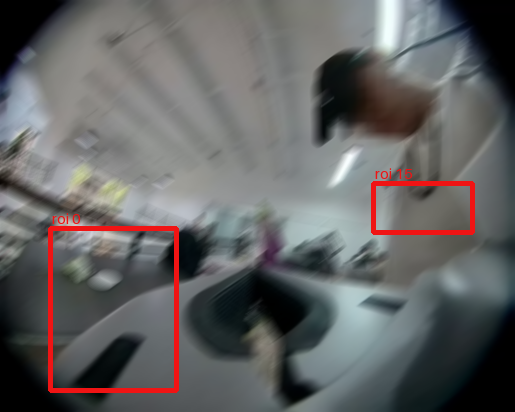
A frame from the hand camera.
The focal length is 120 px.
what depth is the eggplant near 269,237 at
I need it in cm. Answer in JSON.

{"result_cm": 23}

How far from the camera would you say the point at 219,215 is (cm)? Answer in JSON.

{"result_cm": 617}

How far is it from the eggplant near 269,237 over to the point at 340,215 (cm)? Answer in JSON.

{"result_cm": 380}

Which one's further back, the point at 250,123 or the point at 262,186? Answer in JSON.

{"result": "point at 262,186"}

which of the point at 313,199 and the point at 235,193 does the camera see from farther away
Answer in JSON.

{"result": "point at 235,193"}

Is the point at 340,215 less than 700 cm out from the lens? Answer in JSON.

{"result": true}

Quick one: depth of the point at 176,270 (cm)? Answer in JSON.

{"result_cm": 106}

